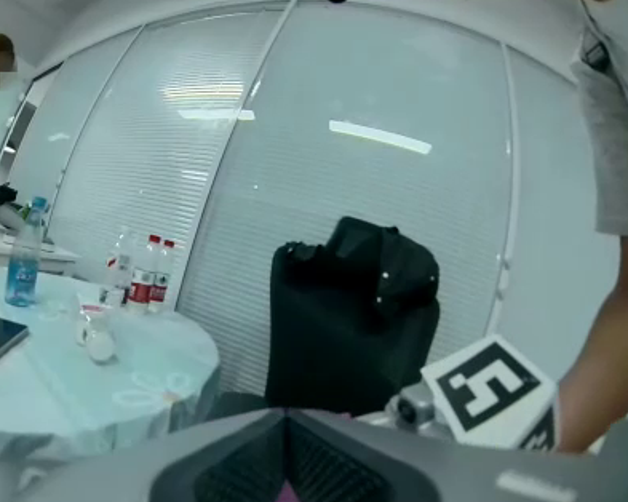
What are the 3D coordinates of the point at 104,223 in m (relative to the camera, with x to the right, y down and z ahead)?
(-0.995, -0.178, 0.922)

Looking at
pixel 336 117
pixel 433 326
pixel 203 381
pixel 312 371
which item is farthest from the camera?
pixel 336 117

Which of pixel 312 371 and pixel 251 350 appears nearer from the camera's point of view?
pixel 312 371

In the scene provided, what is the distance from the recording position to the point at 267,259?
83.9 centimetres

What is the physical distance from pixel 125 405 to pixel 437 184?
40.97 inches

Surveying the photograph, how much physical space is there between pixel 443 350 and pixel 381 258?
0.426 metres

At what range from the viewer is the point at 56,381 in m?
0.167

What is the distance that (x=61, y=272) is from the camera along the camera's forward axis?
70.8 centimetres

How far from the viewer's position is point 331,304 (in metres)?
0.609

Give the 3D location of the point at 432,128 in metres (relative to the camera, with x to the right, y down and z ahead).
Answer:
(0.470, -0.490, 0.908)

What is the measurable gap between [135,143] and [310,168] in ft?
2.977

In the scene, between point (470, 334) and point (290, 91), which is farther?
point (290, 91)

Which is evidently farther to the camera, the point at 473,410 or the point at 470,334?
the point at 470,334

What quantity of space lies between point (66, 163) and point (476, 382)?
6.419 ft

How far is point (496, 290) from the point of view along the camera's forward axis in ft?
2.556

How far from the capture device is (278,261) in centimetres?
62.6

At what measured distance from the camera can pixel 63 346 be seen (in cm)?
24.2

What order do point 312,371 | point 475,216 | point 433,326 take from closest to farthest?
point 312,371 < point 433,326 < point 475,216

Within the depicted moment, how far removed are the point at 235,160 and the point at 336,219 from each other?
46.4 cm

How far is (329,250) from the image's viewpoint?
2.039ft

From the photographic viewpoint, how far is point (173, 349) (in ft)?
1.377

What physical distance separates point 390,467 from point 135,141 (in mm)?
1455

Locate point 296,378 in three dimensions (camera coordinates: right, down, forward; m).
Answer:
(-0.038, 0.321, 0.555)
